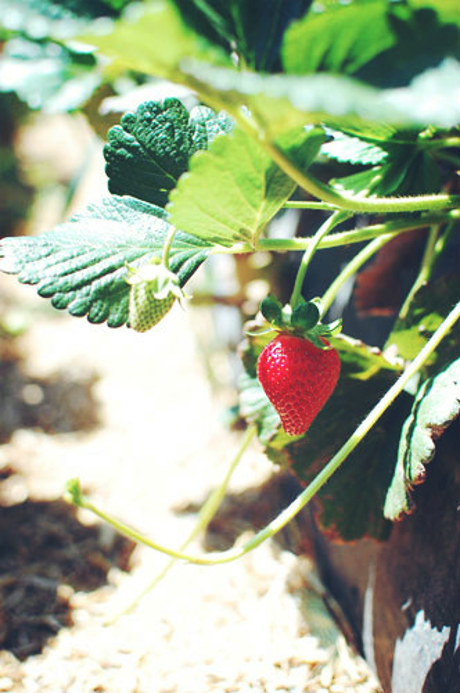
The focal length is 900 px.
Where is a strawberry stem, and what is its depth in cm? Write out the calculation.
Position in the image: (427, 264)
Edge pixels: (401, 319), (450, 222)
Span in the image = √((450 - 401)² + (319 - 222)²) = 109 px
True span ≈ 4.3 cm
Distance from the camera = focal length · true span / span in the image = 900 · 4.3 / 109 = 35.5 cm
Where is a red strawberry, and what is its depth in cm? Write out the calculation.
Position in the image: (297, 379)
Edge pixels: (291, 334), (302, 433)
Span in the image = √((302 - 291)² + (433 - 334)²) = 100 px
True span ≈ 3.3 cm
Distance from the camera = focal length · true span / span in the image = 900 · 3.3 / 100 = 29.7 cm
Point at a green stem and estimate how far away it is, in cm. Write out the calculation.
Position in the image: (201, 520)
Edge pixels: (112, 623), (257, 428)
Span in the image = √((257 - 112)² + (623 - 428)²) = 243 px
True span ≈ 10.3 cm
Distance from the camera = focal length · true span / span in the image = 900 · 10.3 / 243 = 38.1 cm
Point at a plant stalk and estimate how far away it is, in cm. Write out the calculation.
Position in the image: (312, 251)
Edge pixels: (290, 304), (335, 212)
Span in the image = √((335 - 290)² + (304 - 212)²) = 102 px
True span ≈ 3.4 cm
Distance from the camera = focal length · true span / span in the image = 900 · 3.4 / 102 = 30.0 cm
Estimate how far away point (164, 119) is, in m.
0.30
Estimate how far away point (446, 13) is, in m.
0.23
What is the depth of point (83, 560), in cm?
45.2
